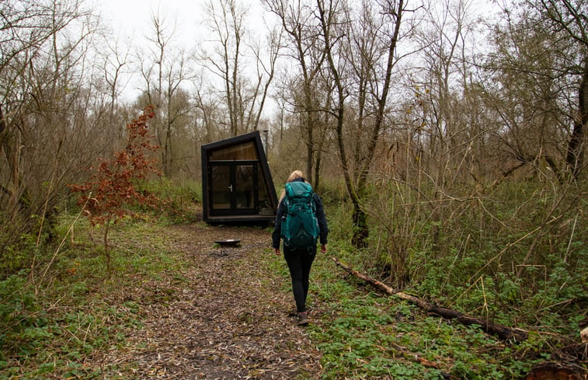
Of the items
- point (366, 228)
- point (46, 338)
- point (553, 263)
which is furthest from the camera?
point (366, 228)

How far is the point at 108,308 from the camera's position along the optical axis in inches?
188

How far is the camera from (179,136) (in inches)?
1201

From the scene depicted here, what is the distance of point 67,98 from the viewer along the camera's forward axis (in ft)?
20.6

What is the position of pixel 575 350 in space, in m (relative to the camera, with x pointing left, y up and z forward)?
(-2.32, -1.32, 3.12)

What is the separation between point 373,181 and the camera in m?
6.86

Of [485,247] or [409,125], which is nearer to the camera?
[485,247]

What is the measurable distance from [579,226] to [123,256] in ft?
25.6

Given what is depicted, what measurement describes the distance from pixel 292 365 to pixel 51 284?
11.2 feet

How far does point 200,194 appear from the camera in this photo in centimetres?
1988

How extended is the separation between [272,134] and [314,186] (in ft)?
66.6

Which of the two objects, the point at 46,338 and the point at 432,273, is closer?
the point at 46,338

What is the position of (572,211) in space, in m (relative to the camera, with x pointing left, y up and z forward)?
(-3.84, -0.30, 5.20)

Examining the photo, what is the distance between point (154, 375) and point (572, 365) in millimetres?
3420

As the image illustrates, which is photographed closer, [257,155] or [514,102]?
[514,102]

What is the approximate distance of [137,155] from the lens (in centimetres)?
707

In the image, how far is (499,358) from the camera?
3402 millimetres

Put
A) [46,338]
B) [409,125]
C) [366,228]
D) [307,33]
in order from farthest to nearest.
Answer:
1. [307,33]
2. [366,228]
3. [409,125]
4. [46,338]

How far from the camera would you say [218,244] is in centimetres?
1034

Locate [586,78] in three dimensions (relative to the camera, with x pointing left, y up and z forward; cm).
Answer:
(-590, 224, 763)

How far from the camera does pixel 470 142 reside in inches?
224

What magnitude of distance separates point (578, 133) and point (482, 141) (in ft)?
5.87

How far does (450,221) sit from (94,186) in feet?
19.3
